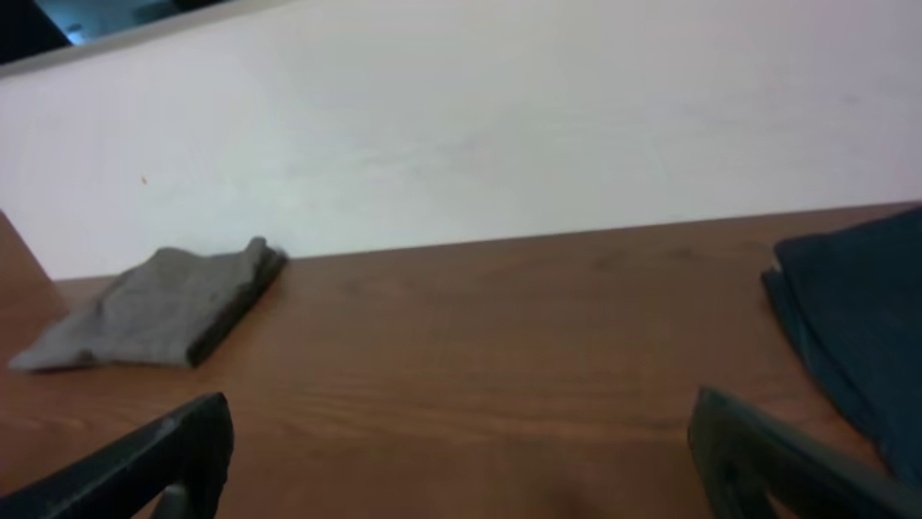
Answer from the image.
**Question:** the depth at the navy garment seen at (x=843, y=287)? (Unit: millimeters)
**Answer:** 389 mm.

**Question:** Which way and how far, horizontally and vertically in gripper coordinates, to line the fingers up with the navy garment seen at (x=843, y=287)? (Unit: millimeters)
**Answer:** 323 mm right and 113 mm down.

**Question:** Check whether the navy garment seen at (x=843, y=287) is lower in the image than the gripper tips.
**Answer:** No.

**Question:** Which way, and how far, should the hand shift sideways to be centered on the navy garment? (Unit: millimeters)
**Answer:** 323 mm right.

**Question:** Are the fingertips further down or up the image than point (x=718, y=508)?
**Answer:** Up.

